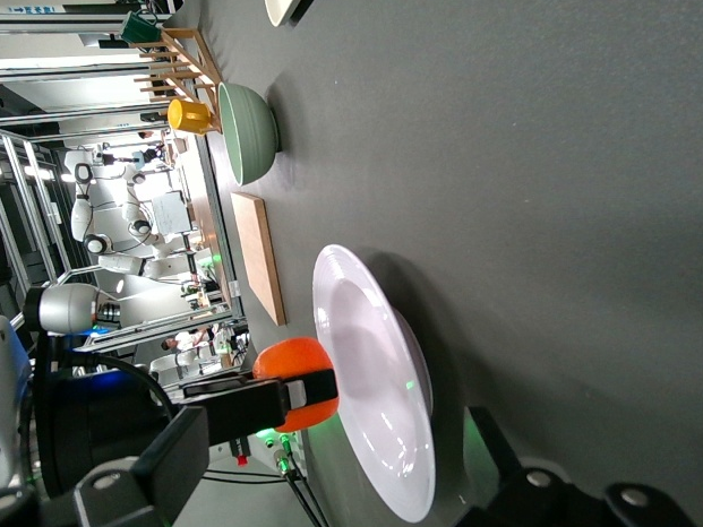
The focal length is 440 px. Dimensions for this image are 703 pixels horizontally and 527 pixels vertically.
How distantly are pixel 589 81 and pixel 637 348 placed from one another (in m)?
0.098

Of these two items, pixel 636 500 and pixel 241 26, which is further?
pixel 241 26

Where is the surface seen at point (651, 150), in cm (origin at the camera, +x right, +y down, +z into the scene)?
(9.6, -3.6, 13.8)

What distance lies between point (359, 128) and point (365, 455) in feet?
0.939

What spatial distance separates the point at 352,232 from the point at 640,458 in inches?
10.87

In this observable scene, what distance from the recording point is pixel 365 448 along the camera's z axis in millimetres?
399

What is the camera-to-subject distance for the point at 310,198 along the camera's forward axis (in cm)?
49.6

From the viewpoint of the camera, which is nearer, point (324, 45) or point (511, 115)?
point (511, 115)

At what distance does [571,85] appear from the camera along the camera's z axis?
0.160 m

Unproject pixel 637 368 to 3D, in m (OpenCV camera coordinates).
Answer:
(0.106, 0.039, 0.159)

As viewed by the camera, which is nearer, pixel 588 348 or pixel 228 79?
pixel 588 348

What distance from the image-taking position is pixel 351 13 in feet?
1.011

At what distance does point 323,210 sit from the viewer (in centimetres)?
46.2

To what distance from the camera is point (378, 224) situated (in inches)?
13.37

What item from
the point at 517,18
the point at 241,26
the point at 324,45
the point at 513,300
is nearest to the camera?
the point at 517,18

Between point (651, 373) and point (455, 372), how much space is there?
0.133 meters

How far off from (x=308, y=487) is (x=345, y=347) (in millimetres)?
583

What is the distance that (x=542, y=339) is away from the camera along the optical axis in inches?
7.91

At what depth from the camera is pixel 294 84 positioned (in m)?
0.461

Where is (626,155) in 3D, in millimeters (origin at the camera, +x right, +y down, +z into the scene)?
(93, -37, 147)

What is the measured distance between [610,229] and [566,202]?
21 millimetres

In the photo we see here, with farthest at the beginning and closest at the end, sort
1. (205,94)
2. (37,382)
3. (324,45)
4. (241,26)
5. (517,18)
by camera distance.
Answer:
(205,94) > (241,26) > (324,45) > (37,382) > (517,18)

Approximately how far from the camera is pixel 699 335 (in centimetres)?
13.7
